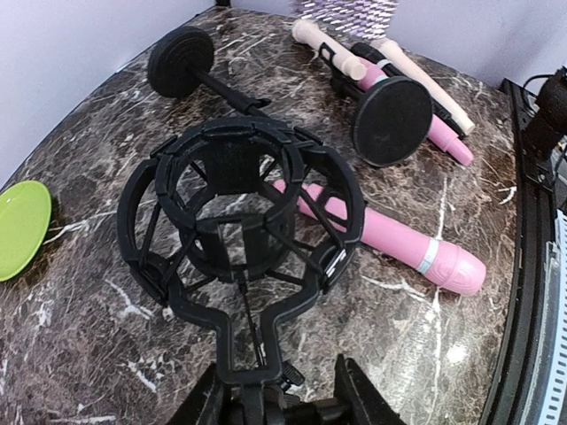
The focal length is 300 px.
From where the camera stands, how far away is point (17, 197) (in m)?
0.326

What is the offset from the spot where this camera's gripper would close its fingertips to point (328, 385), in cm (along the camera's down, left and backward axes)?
(9.7, -4.3, -14.3)

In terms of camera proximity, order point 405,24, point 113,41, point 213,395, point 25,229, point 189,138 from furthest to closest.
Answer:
point 405,24 → point 113,41 → point 25,229 → point 189,138 → point 213,395

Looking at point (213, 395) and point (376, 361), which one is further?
point (376, 361)

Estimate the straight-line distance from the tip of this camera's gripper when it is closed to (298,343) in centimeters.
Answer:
17.7

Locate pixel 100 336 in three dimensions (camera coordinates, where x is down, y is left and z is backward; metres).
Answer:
(0.124, 0.177, -0.254)

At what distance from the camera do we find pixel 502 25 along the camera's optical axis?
408 mm

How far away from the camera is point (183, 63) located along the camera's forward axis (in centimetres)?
37.2

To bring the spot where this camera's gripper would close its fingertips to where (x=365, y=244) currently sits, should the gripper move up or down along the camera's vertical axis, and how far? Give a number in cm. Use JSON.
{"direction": "up", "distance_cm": 2.2}

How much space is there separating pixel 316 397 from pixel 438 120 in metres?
0.399

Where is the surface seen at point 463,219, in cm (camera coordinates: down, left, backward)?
(0.6, -22.6, -31.9)

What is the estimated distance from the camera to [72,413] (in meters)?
0.210

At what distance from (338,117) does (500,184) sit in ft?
0.825

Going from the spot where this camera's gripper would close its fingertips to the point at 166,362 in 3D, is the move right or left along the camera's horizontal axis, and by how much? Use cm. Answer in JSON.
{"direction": "left", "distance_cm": 10.4}

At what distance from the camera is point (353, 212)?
0.113 m

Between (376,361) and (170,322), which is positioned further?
(170,322)

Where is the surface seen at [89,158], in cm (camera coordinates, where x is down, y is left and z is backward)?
(-7.8, 26.6, -37.2)

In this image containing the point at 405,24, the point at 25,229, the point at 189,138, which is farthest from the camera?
the point at 405,24

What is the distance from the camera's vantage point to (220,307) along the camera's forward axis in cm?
27.4

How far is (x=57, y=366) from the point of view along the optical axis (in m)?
0.233

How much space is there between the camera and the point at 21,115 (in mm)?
364

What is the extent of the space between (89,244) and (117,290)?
0.073 meters

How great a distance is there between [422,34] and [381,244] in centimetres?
53.1

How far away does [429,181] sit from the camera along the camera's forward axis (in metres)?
0.346

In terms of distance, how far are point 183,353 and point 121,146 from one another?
28.9cm

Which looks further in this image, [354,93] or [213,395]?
[354,93]

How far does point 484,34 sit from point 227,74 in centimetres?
53.0
